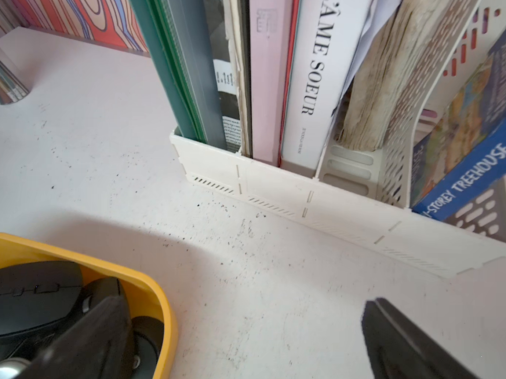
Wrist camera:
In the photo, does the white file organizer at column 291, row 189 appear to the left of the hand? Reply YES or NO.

NO

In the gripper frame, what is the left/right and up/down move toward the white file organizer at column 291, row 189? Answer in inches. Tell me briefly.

Move 1.6 inches right and 1.8 inches down.

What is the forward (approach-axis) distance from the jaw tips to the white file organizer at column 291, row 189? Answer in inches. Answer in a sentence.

Along the tool axis, the white file organizer at column 291, row 189 sits beyond the tool tip by 6.6 inches.

